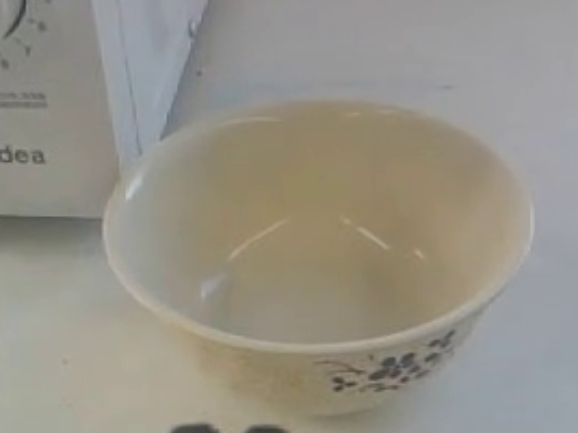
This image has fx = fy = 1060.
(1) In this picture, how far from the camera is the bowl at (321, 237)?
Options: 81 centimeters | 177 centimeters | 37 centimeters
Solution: 37 centimeters
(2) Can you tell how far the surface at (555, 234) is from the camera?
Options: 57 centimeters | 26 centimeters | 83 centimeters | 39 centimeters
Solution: 39 centimeters
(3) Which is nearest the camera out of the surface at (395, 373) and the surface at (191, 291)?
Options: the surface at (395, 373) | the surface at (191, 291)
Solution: the surface at (395, 373)
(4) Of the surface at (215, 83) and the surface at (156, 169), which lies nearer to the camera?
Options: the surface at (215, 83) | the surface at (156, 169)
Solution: the surface at (156, 169)
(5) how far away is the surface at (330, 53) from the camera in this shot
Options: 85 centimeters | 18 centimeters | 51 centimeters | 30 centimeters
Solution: 51 centimeters
